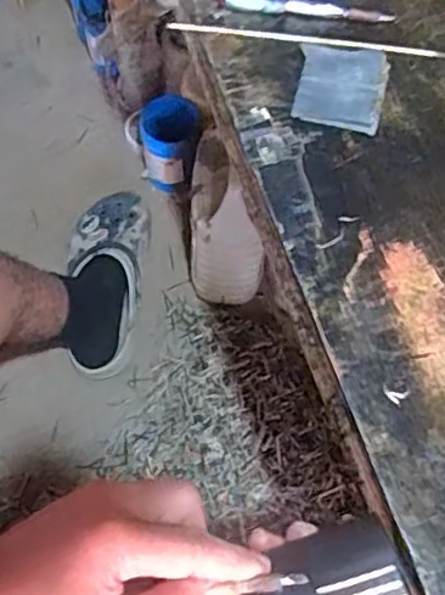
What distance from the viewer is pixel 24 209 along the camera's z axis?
106.1 cm

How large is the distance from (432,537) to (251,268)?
56.4 centimetres

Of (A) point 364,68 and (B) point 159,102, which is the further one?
(B) point 159,102

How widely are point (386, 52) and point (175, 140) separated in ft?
1.679

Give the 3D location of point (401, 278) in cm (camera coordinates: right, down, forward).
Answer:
(11.1, -1.3, 42.8)

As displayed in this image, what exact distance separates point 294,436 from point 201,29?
536 mm

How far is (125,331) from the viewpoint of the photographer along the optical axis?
3.020 feet

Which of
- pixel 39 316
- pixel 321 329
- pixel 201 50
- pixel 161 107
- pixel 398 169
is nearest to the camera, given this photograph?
pixel 321 329

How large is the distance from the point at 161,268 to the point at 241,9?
54.0 centimetres

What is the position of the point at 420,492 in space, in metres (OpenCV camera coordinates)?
(0.104, 0.102, 0.373)

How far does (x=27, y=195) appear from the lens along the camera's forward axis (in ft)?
3.501

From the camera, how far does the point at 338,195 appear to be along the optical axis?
1.476ft

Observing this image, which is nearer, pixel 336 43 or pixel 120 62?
pixel 336 43

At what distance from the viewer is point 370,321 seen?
41.4cm

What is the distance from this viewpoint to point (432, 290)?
0.427 m

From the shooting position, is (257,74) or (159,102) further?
(159,102)

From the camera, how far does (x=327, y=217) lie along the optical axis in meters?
0.442

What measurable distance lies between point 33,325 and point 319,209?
39.9cm

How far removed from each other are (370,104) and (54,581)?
356 millimetres

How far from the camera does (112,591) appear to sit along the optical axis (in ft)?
1.012

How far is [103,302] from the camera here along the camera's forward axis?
90.7 cm

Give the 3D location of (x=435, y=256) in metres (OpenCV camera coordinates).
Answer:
(0.135, -0.027, 0.437)

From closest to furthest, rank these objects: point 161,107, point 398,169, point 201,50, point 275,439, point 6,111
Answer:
point 398,169, point 201,50, point 275,439, point 161,107, point 6,111
